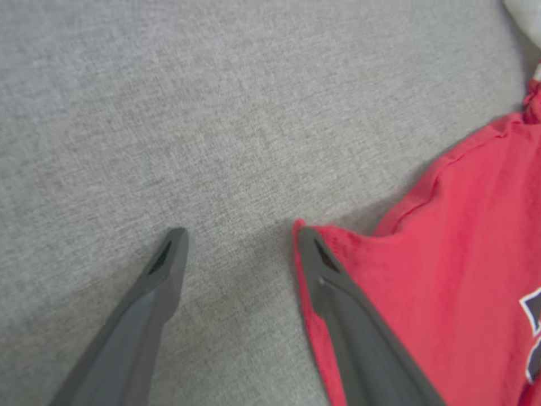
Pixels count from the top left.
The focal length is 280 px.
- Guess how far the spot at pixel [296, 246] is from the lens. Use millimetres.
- about 117 millimetres
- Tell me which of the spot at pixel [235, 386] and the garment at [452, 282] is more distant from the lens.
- the garment at [452, 282]
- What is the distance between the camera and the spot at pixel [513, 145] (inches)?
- about 7 inches
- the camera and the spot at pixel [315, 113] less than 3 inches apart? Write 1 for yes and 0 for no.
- 0
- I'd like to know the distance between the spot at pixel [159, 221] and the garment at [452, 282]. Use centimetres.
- about 15 centimetres
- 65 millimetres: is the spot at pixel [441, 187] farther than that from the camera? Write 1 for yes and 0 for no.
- 1
